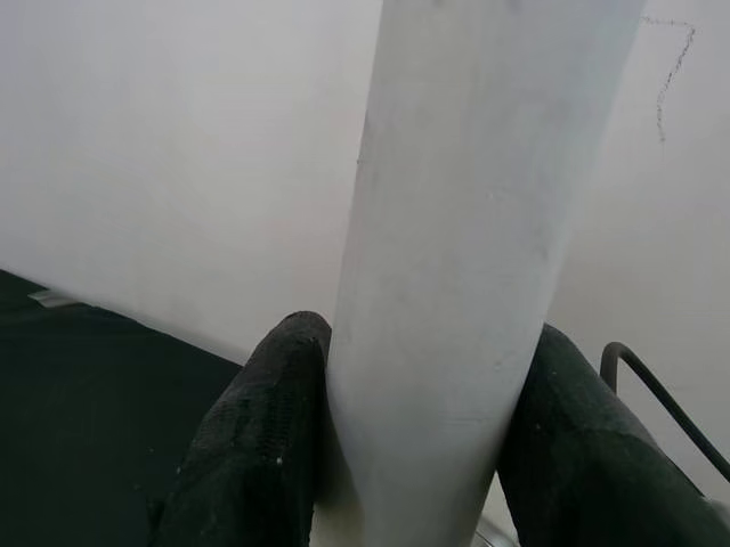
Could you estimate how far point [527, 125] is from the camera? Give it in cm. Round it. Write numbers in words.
Six centimetres

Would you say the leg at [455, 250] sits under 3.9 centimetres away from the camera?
Nope

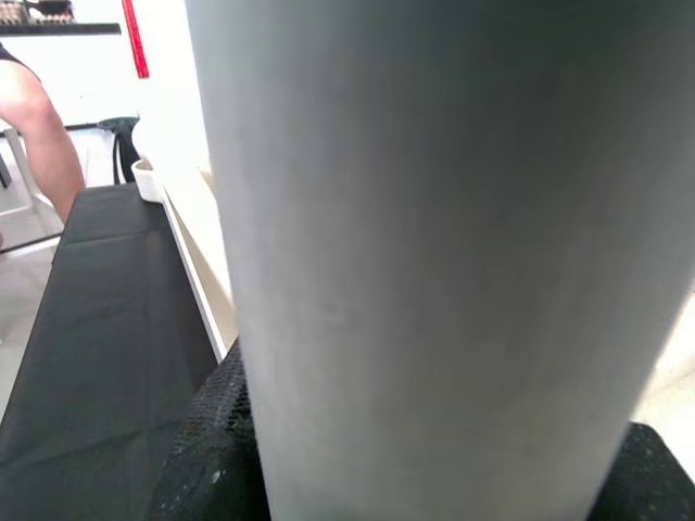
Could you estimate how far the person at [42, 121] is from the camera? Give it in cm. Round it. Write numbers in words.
One hundred two centimetres

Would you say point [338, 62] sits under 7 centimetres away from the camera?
Yep

